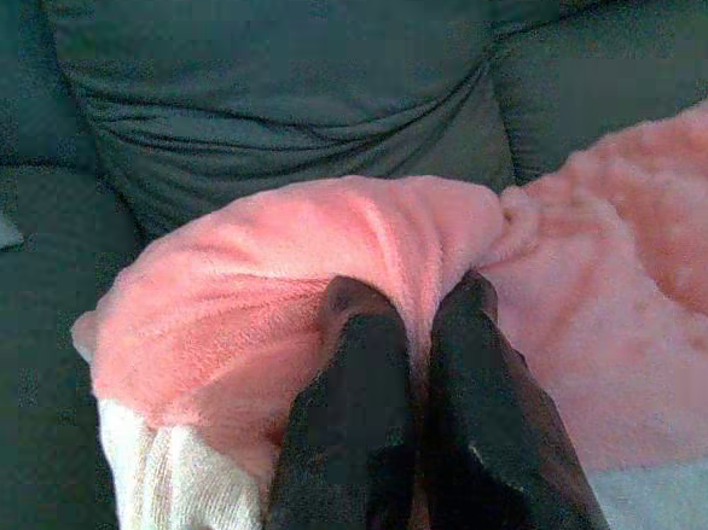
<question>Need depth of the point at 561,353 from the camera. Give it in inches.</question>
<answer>4.0in.</answer>
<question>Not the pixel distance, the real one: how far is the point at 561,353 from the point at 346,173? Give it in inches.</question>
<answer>18.3in.</answer>
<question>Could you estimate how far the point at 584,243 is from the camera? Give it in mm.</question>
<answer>122mm.</answer>
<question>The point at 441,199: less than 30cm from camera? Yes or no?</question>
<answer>Yes.</answer>
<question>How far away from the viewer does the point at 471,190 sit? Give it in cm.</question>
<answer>11.9cm.</answer>
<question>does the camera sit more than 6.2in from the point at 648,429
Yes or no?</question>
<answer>No.</answer>
